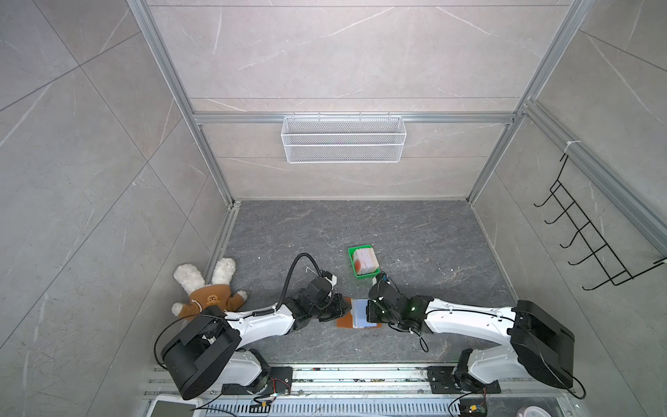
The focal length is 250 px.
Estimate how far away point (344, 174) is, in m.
1.16
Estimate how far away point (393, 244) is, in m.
1.07
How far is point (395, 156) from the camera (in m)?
0.98
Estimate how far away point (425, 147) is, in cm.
105.2
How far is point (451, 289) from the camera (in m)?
0.94
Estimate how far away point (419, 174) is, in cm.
116.4
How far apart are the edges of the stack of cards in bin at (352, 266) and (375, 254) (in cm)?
9.6
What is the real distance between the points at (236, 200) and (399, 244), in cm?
81.8
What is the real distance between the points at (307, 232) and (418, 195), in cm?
58.6
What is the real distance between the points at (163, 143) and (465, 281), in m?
1.16
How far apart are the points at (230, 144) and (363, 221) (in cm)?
65.1
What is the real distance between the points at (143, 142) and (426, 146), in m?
0.98
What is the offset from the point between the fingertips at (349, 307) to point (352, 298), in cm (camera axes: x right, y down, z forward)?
1.1, -1.2, 5.7
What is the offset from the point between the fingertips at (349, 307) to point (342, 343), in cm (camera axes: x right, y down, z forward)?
-2.4, 10.9, -3.0
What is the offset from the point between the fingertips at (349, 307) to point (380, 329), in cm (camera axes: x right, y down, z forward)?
10.4, 7.5, -0.5
